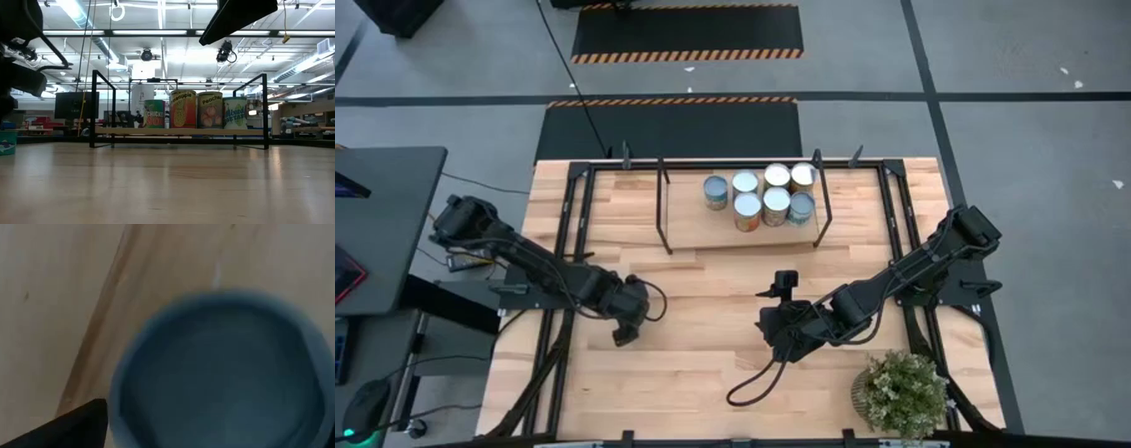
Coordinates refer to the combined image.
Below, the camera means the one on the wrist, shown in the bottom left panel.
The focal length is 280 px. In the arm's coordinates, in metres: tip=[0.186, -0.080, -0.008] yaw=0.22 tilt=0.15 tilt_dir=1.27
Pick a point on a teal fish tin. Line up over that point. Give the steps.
Teal fish tin: pixel (224, 390)
Going straight down, the gripper lands at: (210, 416)
Error right in the picture ≈ 0.002 m
Error up in the picture ≈ 0.016 m
Picture right, in the arm's axes = (cos(yaw), sin(yaw)) = (cos(0.22), sin(0.22)) = (0.976, 0.218)
Picture up, in the arm's axes = (-sin(yaw), cos(yaw)) = (-0.218, 0.976)
Move = error right * picture right + error up * picture up = 0.002 * (0.976, 0.218) + 0.016 * (-0.218, 0.976) = (-0.002, 0.016) m
New position = tip + move = (0.186, -0.080) + (-0.002, 0.016) = (0.184, -0.064) m
Length of the move = sqrt((-0.002)^2 + 0.016^2) = 0.016 m
Lined up already (within 0.02 m)? 0.016 < 0.02, so yes
